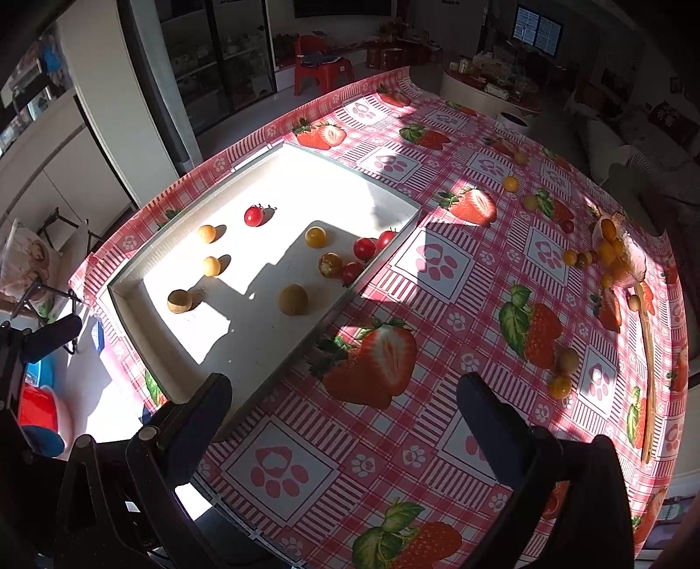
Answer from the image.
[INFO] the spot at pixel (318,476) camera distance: 17.4 cm
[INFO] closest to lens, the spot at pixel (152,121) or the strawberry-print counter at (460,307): The strawberry-print counter at (460,307)
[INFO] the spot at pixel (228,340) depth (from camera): 22.0 cm
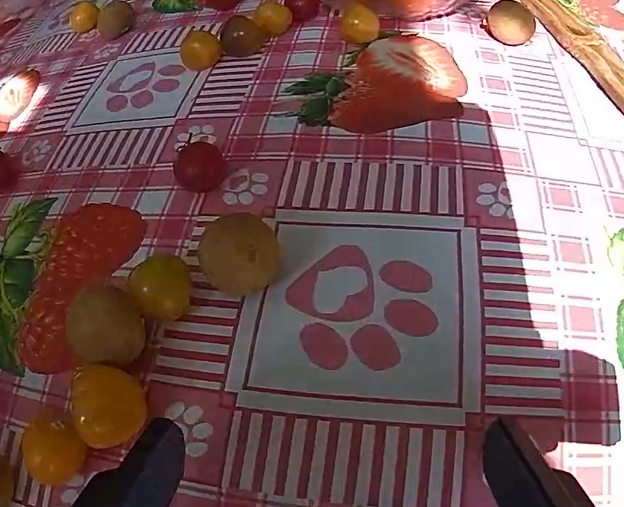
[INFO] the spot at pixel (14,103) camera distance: 25.2 cm
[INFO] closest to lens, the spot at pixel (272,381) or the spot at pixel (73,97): The spot at pixel (272,381)
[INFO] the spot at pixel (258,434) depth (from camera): 12.7 cm
